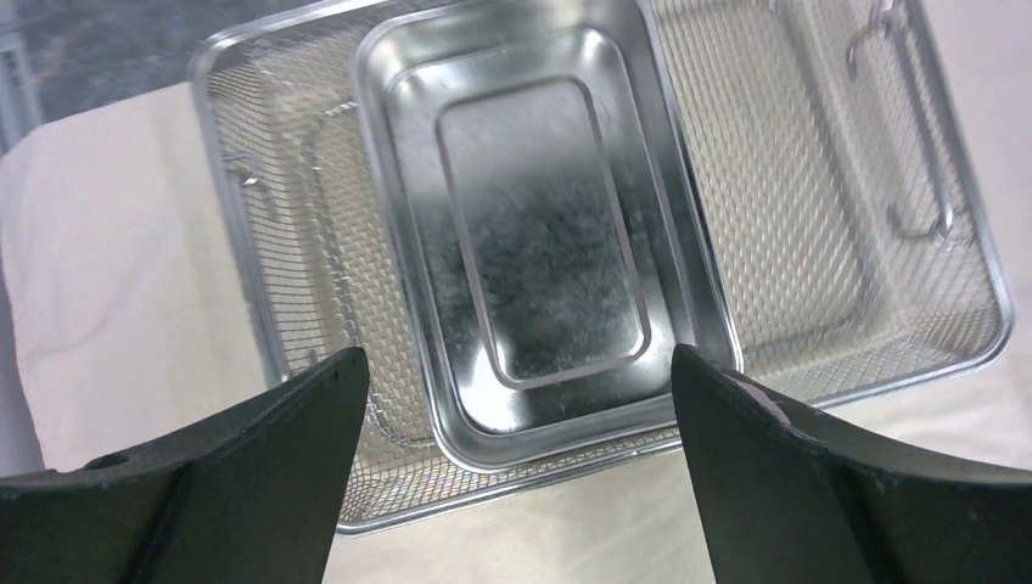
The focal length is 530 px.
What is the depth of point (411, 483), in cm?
27.9
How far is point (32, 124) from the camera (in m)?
0.322
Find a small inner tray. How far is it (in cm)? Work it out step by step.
Position in the image: (556, 270)
Endpoints: (397, 255), (688, 186)
Size in pixels = √((688 - 397)² + (255 - 186)²) = 299 px
Real size ≈ 16.6 cm
Distance from the camera = focal length × real size / size in pixels = 530 × 16.6 / 299 = 29.4 cm
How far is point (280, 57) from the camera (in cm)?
27.4
